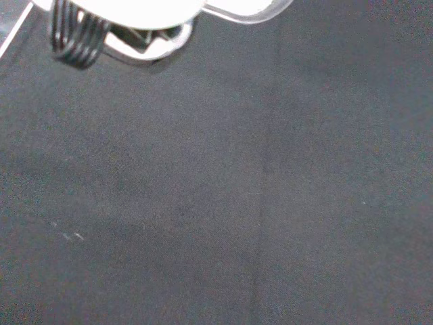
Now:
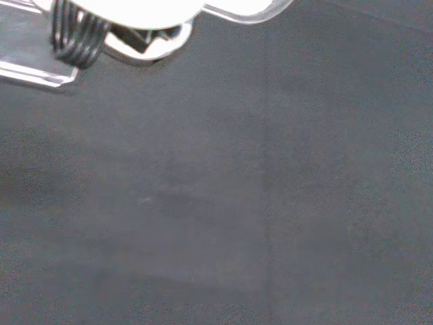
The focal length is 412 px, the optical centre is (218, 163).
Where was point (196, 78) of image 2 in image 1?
[177, 60]
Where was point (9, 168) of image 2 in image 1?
out of view
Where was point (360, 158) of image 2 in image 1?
[398, 173]
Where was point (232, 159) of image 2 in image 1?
[215, 174]
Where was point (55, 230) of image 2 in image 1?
out of view
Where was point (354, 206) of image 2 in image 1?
[385, 245]
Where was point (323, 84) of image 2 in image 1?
[350, 71]
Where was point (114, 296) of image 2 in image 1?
out of view
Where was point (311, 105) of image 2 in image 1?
[332, 98]
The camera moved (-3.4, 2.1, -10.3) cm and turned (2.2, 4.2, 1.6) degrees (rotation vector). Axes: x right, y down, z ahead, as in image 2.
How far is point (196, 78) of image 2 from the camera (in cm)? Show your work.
In image 1: (177, 60)
Lens distortion: small
Without the rotation = (177, 60) rotated by (-2.2, -4.2, -1.6) degrees = (144, 77)
Disparity in x = 144 - 196 = -52 px
Pixels from centre = 144 - 218 = -74 px
Depth = (focal length × move right - pixels from centre × move ahead) / disparity = (412 × (-3.4) - (-74) × (-10.3)) / (-52) = (-1400.8 - 762.2) / (-52) = -2163 / (-52) = 41.6 cm
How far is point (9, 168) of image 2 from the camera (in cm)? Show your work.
In image 1: out of view, so can't triangulate
Estimated depth ≈ 30.7 cm
